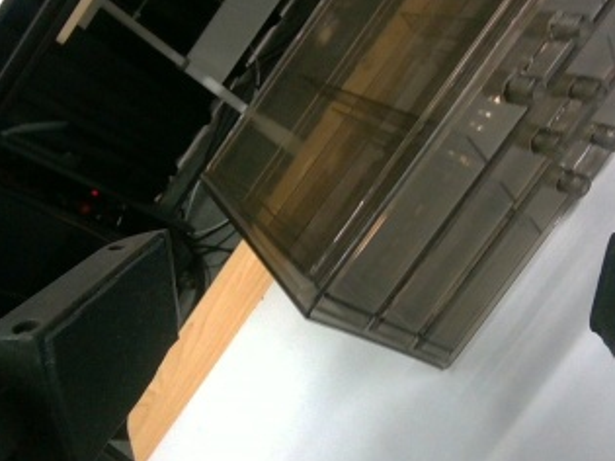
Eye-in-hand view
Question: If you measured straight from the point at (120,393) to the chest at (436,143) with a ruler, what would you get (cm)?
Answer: 11.5 centimeters

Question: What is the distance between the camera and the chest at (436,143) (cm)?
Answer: 14.0 centimeters

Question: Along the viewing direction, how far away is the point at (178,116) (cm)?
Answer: 194.5 centimeters

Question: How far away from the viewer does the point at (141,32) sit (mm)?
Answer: 1317 millimeters

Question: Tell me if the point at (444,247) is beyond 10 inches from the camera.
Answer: No

